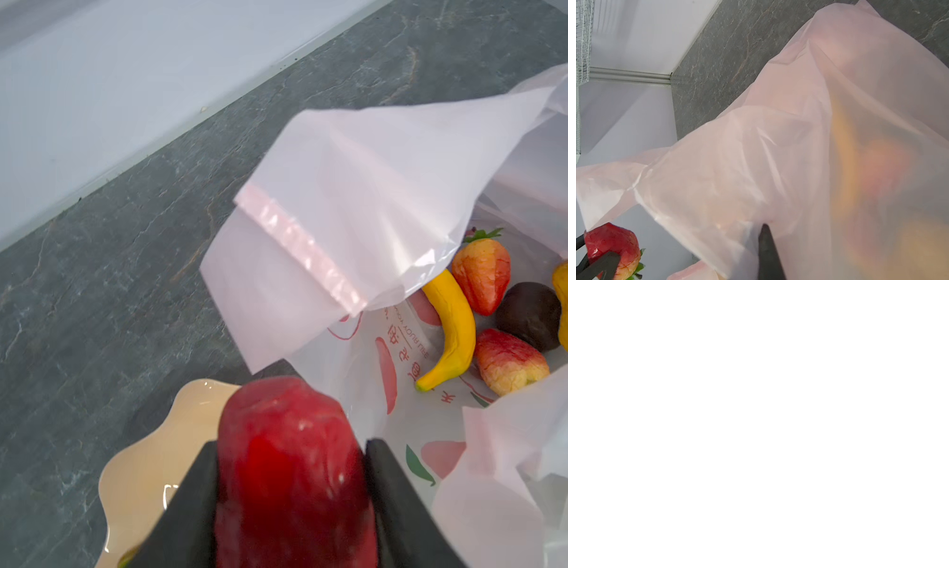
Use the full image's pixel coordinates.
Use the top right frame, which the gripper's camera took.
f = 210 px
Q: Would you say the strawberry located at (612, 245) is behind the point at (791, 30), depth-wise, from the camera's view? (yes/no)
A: No.
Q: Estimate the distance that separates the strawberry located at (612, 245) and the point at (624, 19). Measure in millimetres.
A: 544mm.
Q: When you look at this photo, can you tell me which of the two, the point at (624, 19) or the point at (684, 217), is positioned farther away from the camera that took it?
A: The point at (624, 19).
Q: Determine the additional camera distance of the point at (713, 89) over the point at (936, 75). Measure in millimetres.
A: 308mm.
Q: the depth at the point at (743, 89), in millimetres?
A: 435mm.
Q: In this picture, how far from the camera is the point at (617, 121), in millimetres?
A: 701mm.
